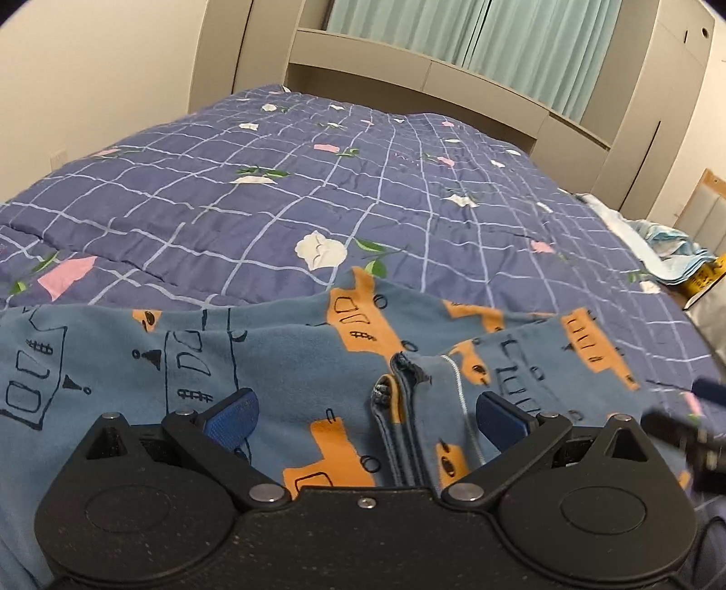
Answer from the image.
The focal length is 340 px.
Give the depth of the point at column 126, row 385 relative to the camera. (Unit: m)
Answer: ~0.114 m
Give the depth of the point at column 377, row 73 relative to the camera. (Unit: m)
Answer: ~1.381 m
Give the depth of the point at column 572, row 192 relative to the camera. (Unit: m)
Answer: ~1.649 m
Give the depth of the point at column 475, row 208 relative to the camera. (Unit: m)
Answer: ~0.448 m
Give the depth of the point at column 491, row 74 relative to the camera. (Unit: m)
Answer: ~1.637 m
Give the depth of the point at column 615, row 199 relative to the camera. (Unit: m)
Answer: ~1.617 m
